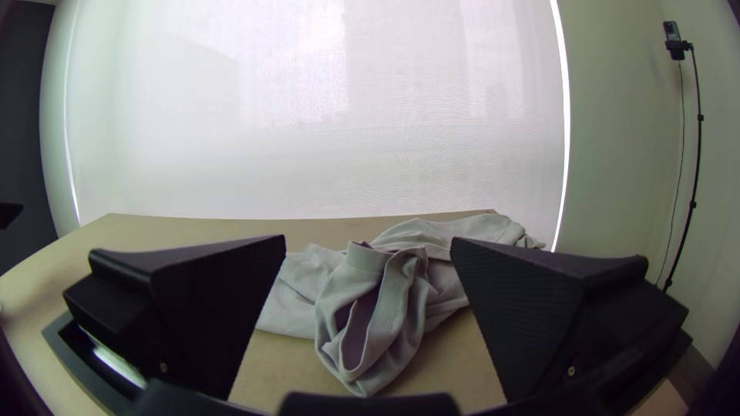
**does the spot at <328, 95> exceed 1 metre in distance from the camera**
no

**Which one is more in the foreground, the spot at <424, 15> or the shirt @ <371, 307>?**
the shirt @ <371, 307>

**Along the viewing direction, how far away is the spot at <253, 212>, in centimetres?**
59.7 centimetres

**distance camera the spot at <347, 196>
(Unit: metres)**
0.591 metres

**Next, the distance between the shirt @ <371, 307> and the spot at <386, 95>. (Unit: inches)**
17.7 inches

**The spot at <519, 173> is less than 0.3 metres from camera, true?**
no

